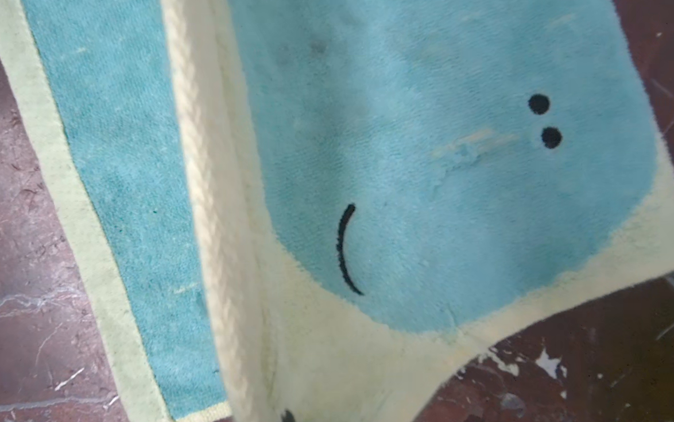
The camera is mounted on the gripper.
pixel [521, 125] depth: 183 mm.
pixel [146, 223]/pixel [516, 158] farther from lens: Pixel [516, 158].
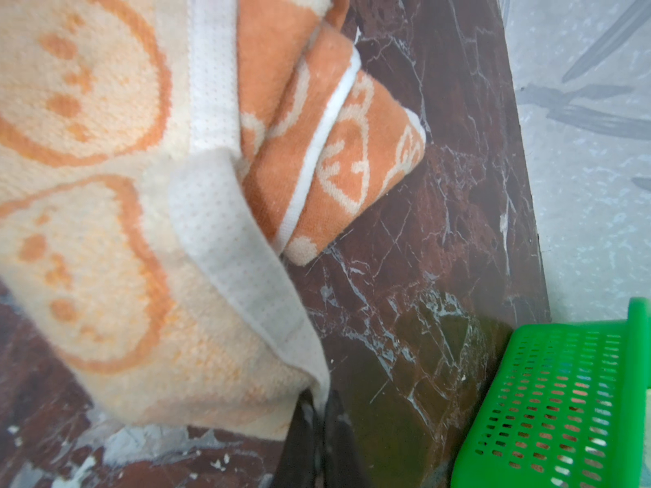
pixel [391, 15] depth: 209 mm.
pixel [84, 404]/pixel [518, 241] farther from lens: Pixel [518, 241].
